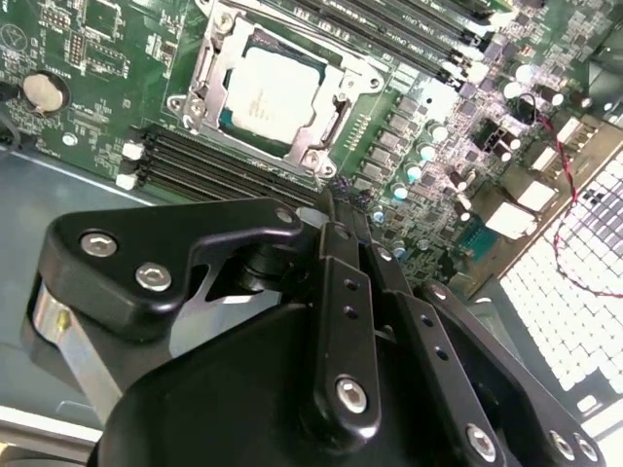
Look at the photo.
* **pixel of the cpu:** (275,91)
